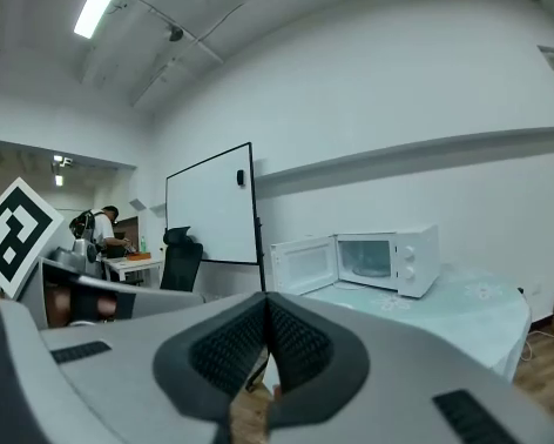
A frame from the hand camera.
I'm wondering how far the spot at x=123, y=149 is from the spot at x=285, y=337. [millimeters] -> approx. 3235 mm
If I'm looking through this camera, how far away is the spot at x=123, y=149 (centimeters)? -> approx. 202 cm
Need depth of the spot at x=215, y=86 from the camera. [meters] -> approx. 1.65 m
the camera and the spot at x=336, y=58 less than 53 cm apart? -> no
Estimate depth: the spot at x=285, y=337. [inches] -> approx. 4 in
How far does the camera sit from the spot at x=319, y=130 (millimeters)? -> approx. 1138 mm
